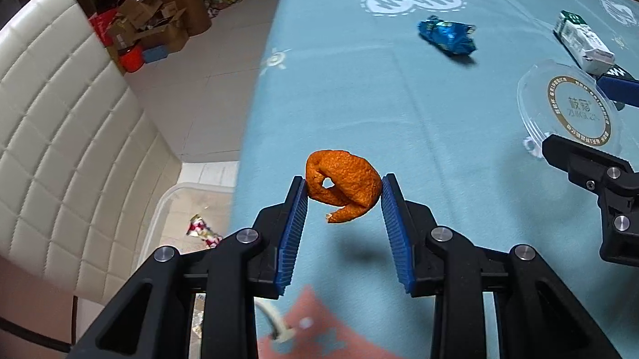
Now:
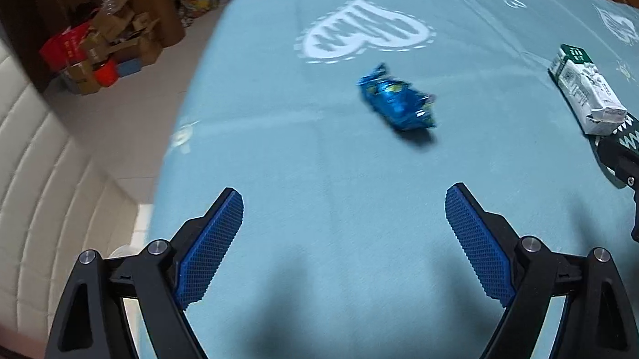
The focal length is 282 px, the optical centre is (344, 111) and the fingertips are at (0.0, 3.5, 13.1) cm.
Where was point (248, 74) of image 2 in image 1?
[325, 22]
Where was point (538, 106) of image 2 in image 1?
[545, 53]
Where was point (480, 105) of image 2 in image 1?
[503, 47]
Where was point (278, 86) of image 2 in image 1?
[353, 28]
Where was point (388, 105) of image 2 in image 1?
[443, 35]
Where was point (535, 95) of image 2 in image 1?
[543, 46]
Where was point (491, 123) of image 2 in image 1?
[512, 57]
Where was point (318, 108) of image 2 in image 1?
[388, 41]
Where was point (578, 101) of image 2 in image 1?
[576, 48]
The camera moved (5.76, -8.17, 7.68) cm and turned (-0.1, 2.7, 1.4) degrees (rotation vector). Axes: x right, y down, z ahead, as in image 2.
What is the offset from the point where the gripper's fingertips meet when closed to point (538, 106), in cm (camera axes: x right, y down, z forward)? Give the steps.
Same point in image 1: (545, 53)
Lens distortion: too large to triangulate
Depth by eye ≈ 23.8 cm
Right of the camera ≈ 19.8 cm
Down from the camera ≈ -0.5 cm
From the fingertips = (right, down, depth) - fingertips = (19.8, -0.5, 23.8) - (0.0, 3.5, 13.1) = (19.8, -4.0, 10.7) cm
Is that point where the fingertips would close? no
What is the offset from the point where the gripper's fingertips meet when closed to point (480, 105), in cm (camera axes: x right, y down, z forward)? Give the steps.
Same point in image 1: (503, 47)
Lens distortion: too large to triangulate
Depth by eye ≈ 24.3 cm
Right of the camera ≈ 12.8 cm
Down from the camera ≈ -0.5 cm
From the fingertips = (right, down, depth) - fingertips = (12.8, -0.5, 24.3) - (0.0, 3.5, 13.1) = (12.8, -4.0, 11.2) cm
Is that point where the fingertips would close? no
